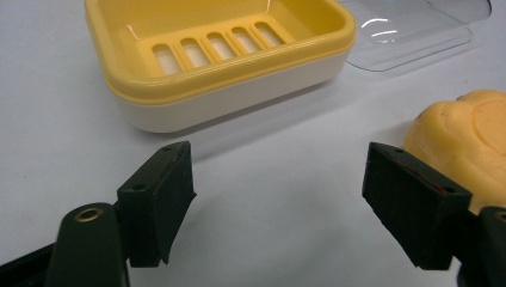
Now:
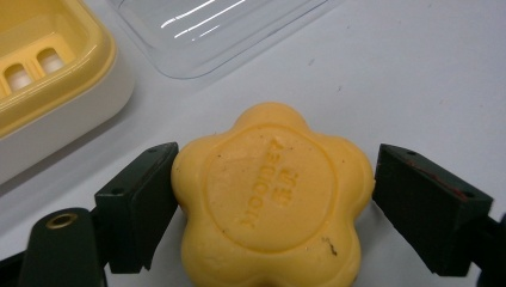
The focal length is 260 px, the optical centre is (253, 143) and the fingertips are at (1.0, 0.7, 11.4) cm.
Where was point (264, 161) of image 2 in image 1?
out of view
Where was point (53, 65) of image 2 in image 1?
[265, 35]
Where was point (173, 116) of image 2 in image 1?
[366, 93]
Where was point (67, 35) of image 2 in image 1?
[280, 16]
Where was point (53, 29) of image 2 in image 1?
[266, 10]
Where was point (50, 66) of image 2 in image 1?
[264, 35]
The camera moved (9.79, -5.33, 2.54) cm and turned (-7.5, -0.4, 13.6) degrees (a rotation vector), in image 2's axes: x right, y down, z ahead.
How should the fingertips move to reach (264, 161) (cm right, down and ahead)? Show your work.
Match in image 1: out of view, so can't triangulate
Depth ≈ 7.6 cm
Right of the camera = (x - centre x) * depth / focal length = (264 - 253) * 7.6 / 260 = 0.3 cm
Down from the camera = (y - centre y) * depth / focal length = (161 - 143) * 7.6 / 260 = 0.5 cm
From the fingertips = (right, down, depth) - fingertips = (0.3, 0.5, 7.6) - (1.0, 0.7, 11.4) = (-0.7, -0.2, -3.8) cm
If I closed now, would that point be between the fingertips? maybe
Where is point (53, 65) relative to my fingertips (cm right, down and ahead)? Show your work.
Match in image 1: (265, 35)
Lens distortion: small
Corrected for the turn = (265, 35) rotated by (7.5, 0.4, -13.6) degrees = (236, -7)
Shift in x = 236 - 53 = 183 px
Pixels from centre = 236 - 253 = -17 px
Depth = (focal length * move right - pixels from centre * move ahead) / shift = (260 * 9.79 - (-17) * 2.54) / 183 = (2545.4 - (-43.18)) / 183 = 2588.58 / 183 = 14.1 cm
Right of the camera ≈ -11.0 cm
Down from the camera ≈ -4.3 cm
From the fingertips = (right, down, depth) - fingertips = (-11.0, -4.3, 14.1) - (1.0, 0.7, 11.4) = (-12.0, -5.0, 2.7) cm
If I closed now, would that point be between the fingertips? no
